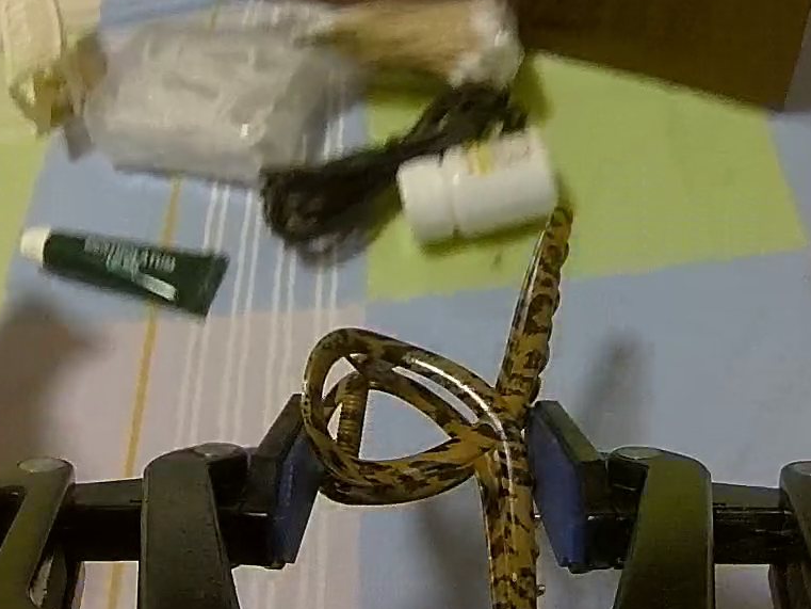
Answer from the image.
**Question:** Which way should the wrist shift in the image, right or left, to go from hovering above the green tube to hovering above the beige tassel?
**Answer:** right

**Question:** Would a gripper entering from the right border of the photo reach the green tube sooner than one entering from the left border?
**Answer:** no

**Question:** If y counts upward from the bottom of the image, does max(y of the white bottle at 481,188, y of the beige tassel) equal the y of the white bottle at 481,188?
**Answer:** no

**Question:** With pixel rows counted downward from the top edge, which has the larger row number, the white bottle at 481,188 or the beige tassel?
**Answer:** the white bottle

